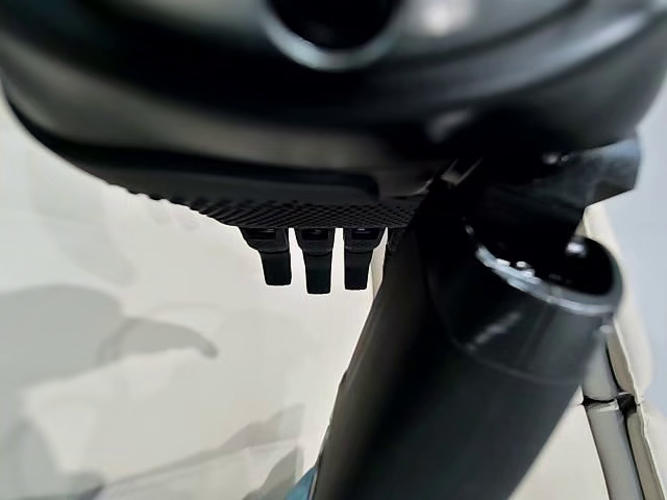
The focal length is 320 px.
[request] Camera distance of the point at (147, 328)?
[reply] 278 millimeters
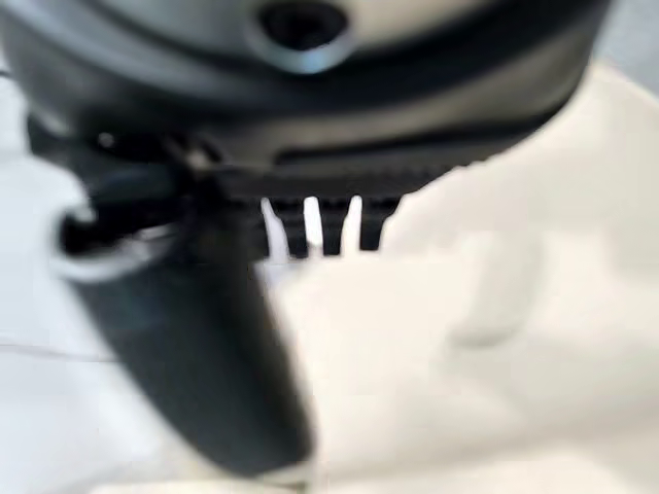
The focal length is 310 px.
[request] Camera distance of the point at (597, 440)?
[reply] 236 millimeters
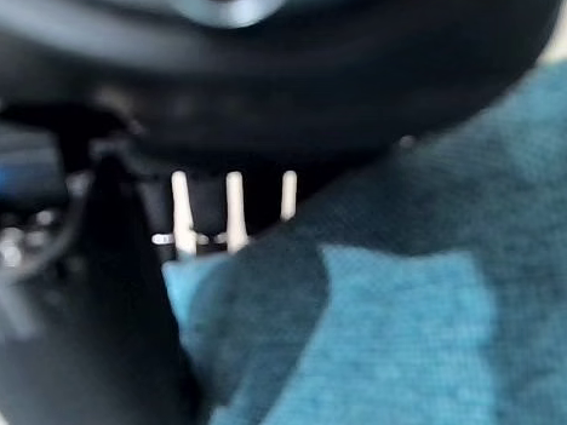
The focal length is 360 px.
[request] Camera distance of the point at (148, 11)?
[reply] 43 millimeters
